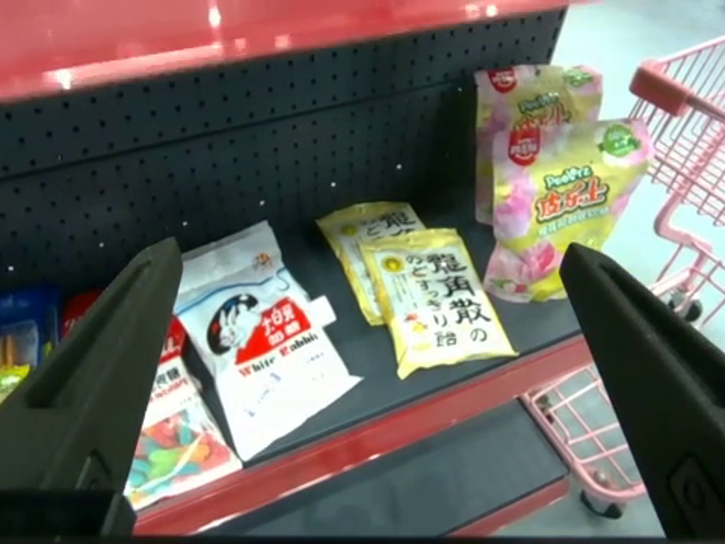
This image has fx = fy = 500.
Prompt: How far is the snack bags at (438, 295) from me, looking through this camera? Tell me briefly.
Response: 22.3 inches from the camera.

Prompt: what depth is the point at (535, 62) at
Tell me briefly.
Response: It's roughly 25.7 inches from the lens.

Prompt: Please give distance of the point at (446, 195) from the point at (224, 484). Tell me briefly.
Response: Approximately 18.6 inches.

